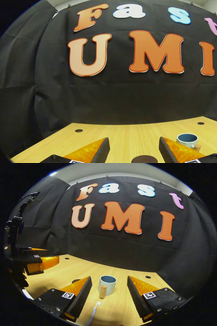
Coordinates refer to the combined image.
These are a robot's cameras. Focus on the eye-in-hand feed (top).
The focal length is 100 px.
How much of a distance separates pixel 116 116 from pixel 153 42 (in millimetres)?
681

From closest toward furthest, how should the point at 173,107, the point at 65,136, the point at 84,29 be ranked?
1. the point at 65,136
2. the point at 173,107
3. the point at 84,29

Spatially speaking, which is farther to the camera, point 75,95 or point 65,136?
point 75,95

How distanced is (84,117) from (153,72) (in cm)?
65.4

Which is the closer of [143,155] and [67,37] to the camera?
[143,155]

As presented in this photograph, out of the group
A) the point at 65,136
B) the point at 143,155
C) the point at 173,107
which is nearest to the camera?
the point at 143,155

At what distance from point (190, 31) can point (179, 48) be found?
0.28 m

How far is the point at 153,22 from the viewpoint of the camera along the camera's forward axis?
2.158 feet

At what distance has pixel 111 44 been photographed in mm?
715

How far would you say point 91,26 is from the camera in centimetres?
75.1

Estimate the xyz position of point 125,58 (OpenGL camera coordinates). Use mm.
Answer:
(116, 185, -696)

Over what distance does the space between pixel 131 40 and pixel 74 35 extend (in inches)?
19.18

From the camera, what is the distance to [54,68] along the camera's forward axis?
2.412 ft

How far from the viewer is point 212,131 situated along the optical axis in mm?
275

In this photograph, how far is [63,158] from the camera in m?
0.07

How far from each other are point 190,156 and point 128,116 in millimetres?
665

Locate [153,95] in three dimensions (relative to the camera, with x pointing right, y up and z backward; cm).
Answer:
(31.8, -10.8, -65.2)

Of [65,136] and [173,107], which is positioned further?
[173,107]

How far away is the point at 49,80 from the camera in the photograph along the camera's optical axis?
712mm

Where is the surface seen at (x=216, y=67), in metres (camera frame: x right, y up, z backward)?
(0.942, 0.206, -0.519)

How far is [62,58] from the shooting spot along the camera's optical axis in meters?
0.77

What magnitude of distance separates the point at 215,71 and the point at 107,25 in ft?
3.45

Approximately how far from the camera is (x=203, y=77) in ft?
1.82
